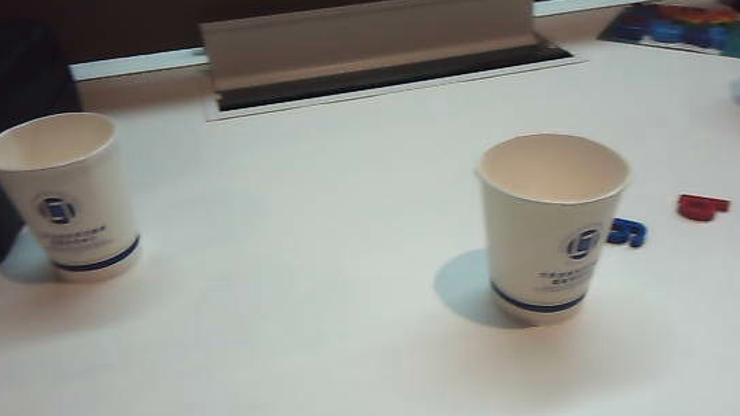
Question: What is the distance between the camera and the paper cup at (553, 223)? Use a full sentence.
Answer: Seen from the camera, the paper cup at (553, 223) lies at a depth of 29.2 cm.

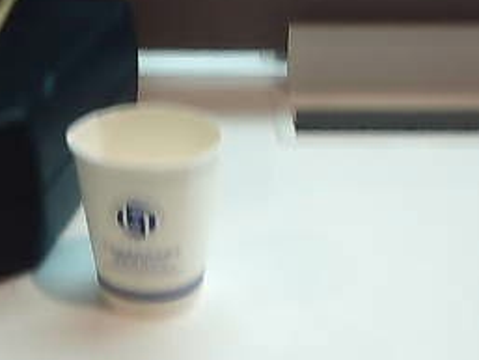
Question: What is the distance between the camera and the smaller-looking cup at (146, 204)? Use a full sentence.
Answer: Seen from the camera, the smaller-looking cup at (146, 204) lies at a depth of 37.5 cm.

